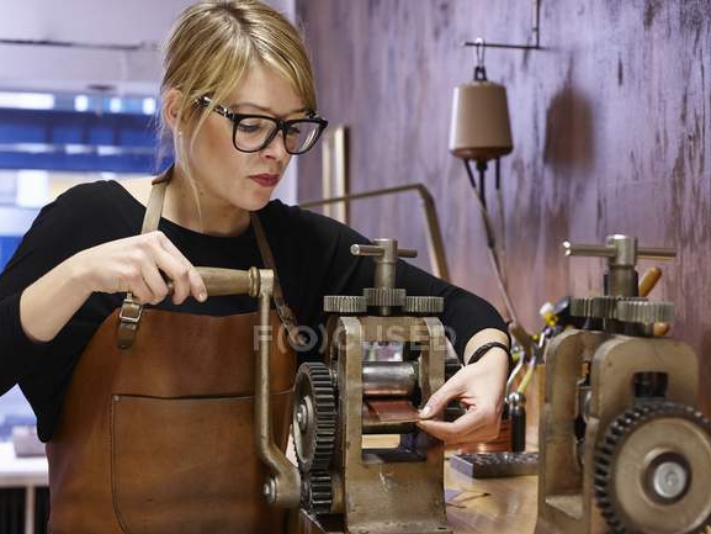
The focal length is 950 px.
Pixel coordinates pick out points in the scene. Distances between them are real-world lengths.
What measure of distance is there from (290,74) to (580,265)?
3.38 ft

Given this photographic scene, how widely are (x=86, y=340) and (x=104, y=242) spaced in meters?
0.18

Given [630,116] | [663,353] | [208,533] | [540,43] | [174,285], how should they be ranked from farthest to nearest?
[540,43] → [630,116] → [208,533] → [174,285] → [663,353]

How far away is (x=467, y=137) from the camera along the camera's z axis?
2.59 meters

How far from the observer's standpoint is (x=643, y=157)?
2020mm

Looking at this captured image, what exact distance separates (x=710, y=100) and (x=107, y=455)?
1260 millimetres

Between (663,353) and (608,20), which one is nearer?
(663,353)

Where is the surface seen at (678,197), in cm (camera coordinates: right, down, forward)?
(64, -14, 189)

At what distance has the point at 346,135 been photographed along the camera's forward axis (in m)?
4.73

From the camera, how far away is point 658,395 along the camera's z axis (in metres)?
1.13

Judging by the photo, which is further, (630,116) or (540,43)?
(540,43)

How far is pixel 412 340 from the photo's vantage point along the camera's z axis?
1424mm

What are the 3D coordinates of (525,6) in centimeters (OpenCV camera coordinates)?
(47, -72, 263)

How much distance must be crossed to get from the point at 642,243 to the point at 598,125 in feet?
1.15

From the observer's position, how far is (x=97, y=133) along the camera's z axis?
6.08 metres

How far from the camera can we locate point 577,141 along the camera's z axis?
2330 millimetres

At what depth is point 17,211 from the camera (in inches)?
225

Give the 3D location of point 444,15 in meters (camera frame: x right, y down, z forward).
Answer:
(0.31, -0.87, 3.30)

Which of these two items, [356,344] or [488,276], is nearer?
[356,344]

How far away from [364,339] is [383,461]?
184 millimetres

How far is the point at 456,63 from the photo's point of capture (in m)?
3.19

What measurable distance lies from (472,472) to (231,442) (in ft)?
1.70

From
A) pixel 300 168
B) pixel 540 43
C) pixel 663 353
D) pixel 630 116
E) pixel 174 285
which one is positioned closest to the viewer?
pixel 663 353
